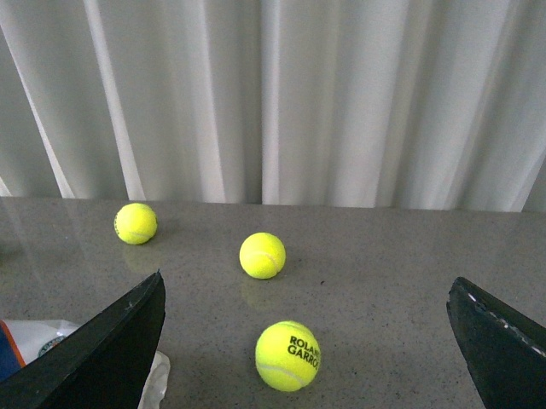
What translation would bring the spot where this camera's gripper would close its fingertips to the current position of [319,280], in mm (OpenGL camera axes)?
(61, -85, -406)

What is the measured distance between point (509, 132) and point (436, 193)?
170 millimetres

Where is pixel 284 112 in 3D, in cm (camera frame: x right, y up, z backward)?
(2.0, 16.8, -59.6)

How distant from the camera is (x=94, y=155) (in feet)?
2.293

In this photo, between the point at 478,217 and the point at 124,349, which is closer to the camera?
the point at 124,349

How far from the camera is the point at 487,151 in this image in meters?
0.669

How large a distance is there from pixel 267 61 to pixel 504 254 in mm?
514

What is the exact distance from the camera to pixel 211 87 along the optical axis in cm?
57.4

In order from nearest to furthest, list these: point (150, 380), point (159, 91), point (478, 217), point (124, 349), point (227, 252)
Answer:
point (124, 349)
point (150, 380)
point (227, 252)
point (159, 91)
point (478, 217)

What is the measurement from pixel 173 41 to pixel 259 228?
1.170 ft

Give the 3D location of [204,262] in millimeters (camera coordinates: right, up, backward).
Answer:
(-110, -85, -542)

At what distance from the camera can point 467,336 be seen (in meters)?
0.090

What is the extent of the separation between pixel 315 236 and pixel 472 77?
371 mm

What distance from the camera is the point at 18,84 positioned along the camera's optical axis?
61.1 cm

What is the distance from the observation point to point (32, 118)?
0.644 metres

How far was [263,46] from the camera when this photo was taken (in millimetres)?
560

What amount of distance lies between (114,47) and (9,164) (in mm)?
372

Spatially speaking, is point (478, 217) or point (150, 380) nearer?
point (150, 380)

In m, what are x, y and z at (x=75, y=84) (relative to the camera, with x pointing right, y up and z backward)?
(-0.365, 0.229, -0.621)

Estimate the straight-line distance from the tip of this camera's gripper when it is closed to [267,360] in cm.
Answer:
26.8

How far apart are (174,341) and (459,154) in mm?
575

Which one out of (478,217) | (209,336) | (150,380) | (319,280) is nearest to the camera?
(150,380)

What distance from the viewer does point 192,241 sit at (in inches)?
23.23

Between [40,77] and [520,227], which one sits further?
[520,227]

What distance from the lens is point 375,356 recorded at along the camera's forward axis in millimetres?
395

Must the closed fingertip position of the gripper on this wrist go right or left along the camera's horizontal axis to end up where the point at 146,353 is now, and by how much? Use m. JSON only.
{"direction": "left", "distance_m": 0.041}

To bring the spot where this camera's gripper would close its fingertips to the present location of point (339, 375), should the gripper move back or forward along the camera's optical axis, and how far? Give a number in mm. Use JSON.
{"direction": "forward", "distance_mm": 274}
